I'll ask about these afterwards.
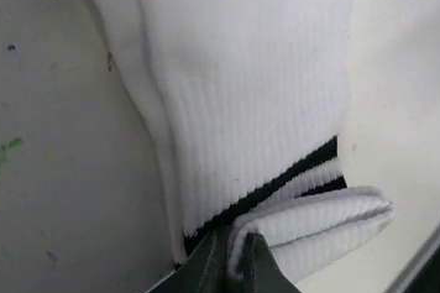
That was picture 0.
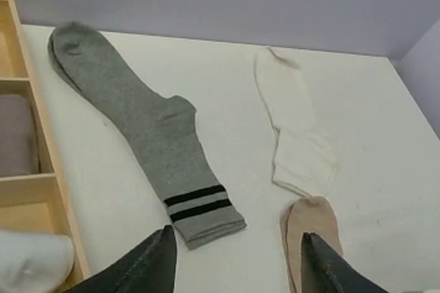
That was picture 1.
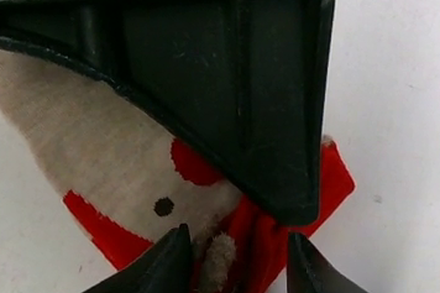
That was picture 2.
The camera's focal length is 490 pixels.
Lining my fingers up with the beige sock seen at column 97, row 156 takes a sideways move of 5.1 cm to the left.
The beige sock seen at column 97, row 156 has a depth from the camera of 17.2 cm.
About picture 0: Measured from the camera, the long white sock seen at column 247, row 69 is 13.1 cm away.
